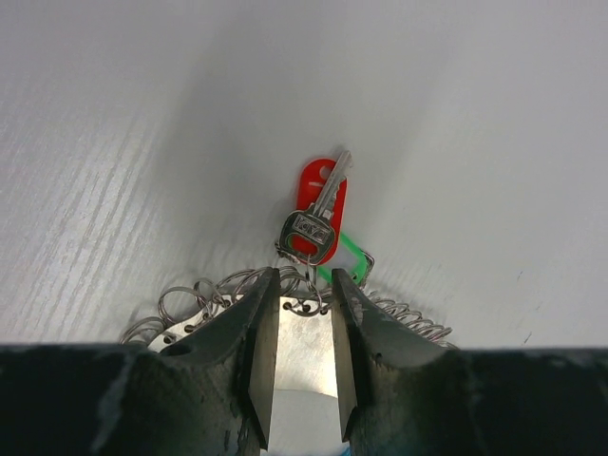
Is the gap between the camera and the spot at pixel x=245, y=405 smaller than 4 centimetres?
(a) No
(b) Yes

a

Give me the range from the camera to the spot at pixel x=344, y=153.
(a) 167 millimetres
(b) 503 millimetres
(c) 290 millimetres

a

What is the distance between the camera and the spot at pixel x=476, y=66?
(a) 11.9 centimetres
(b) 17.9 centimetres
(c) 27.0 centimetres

b

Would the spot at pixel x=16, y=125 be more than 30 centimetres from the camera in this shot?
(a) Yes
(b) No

b

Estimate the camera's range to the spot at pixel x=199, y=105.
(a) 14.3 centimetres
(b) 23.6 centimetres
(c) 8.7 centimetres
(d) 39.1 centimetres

a

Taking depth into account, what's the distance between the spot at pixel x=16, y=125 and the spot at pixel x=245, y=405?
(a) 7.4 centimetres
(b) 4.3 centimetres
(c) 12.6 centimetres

c

